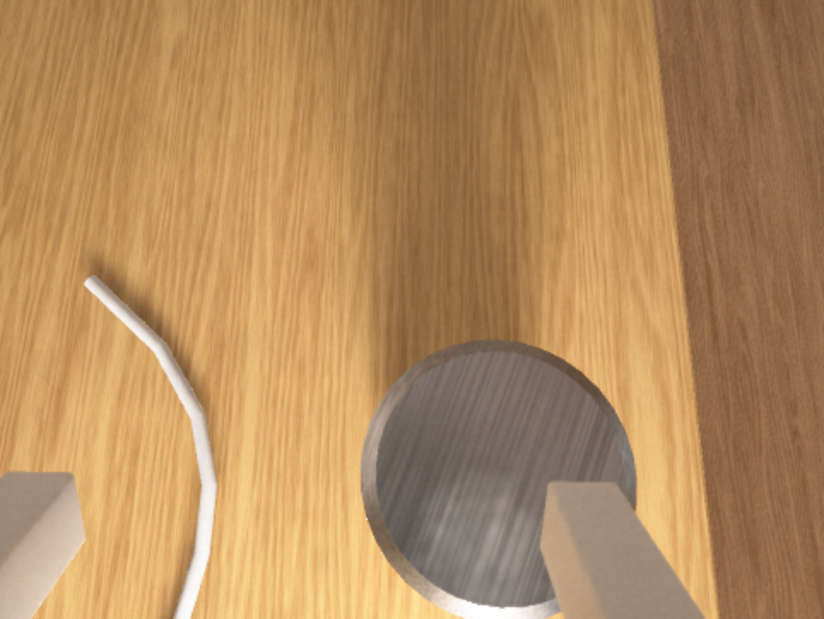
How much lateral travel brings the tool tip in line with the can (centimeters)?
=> 3.3 to the right
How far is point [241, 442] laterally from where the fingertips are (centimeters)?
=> 5.4 to the left
